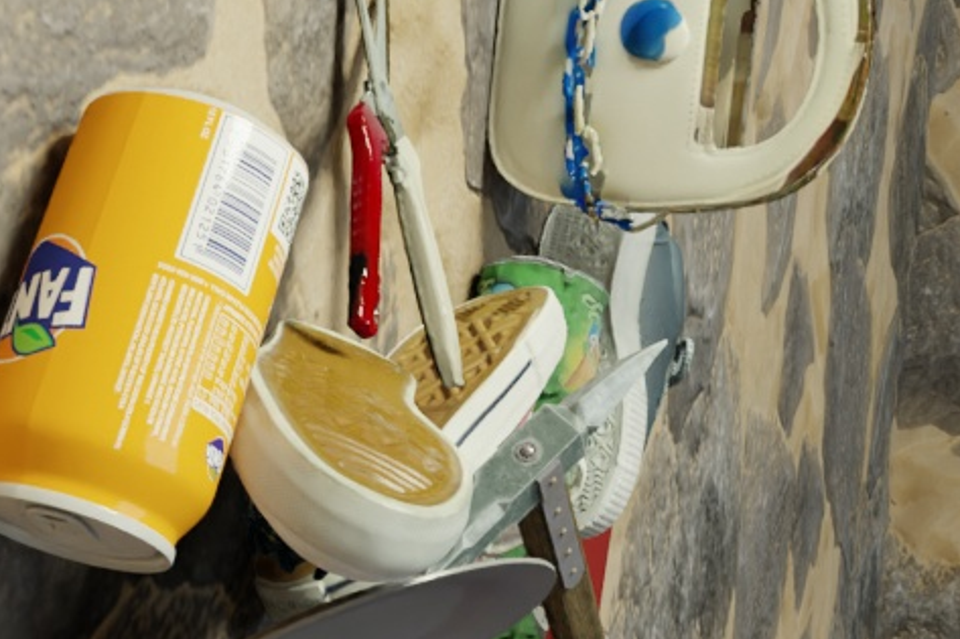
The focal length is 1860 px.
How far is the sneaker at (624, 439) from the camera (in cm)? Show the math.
Opposite edges: (565, 210), (603, 532)
Physical size parallel to the image plane ≈ 18.6 cm
Apparent size = √((603 − 565)² + (532 − 210)²) = 324 px
Depth = focal length × physical size / apparent size = 1860 × 18.6 / 324 = 106.8 cm
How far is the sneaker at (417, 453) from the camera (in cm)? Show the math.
Opposite edges: (240, 412), (533, 410)
Physical size parallel to the image plane ≈ 13.3 cm
Apparent size = √((533 − 240)² + (412 − 410)²) = 293 px
Depth = focal length × physical size / apparent size = 1860 × 13.3 / 293 = 84.4 cm
